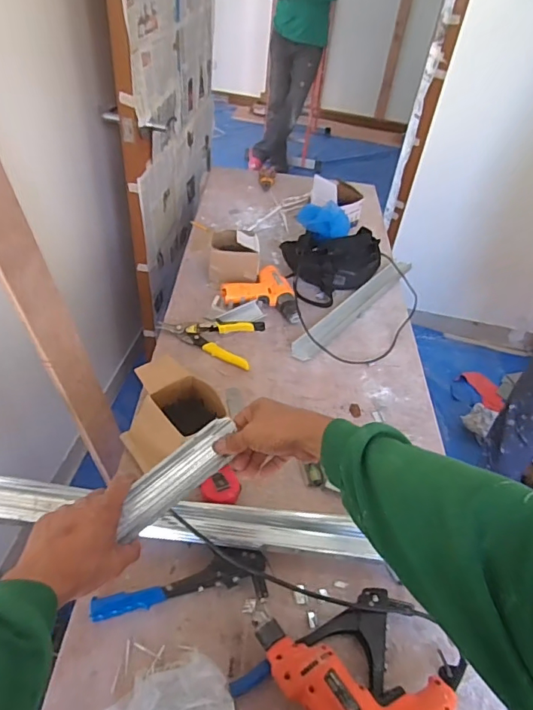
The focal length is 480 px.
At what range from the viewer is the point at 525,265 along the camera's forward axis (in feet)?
6.512

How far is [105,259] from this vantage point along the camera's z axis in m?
1.502

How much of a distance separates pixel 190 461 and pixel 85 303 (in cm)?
100.3

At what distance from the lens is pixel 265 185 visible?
1.614m

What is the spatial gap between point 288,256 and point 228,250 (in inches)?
6.73

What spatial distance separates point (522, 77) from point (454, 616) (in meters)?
1.913

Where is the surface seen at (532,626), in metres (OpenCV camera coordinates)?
(0.142, 0.145, 0.250)

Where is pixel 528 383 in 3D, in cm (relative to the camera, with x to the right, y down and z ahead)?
(67.9, 7.6, 124.2)

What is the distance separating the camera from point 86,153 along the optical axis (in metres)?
1.282

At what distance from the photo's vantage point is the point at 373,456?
0.417m

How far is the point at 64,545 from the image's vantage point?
456 mm

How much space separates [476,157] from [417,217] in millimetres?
333

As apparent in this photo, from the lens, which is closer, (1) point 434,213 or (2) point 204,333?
(2) point 204,333

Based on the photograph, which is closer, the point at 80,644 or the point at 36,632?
the point at 36,632

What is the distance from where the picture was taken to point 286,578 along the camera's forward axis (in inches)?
28.07

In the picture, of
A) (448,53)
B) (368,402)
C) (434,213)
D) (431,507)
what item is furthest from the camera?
(434,213)

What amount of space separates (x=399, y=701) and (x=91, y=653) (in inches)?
15.49

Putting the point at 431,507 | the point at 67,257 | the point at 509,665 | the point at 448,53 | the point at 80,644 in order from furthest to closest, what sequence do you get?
the point at 448,53 > the point at 67,257 > the point at 80,644 > the point at 431,507 > the point at 509,665

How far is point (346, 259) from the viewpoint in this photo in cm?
123.3

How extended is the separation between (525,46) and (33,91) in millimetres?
1499

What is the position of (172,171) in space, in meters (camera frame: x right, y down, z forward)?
(-0.283, -0.553, 1.490)

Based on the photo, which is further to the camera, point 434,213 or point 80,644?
point 434,213

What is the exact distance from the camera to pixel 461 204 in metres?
2.042
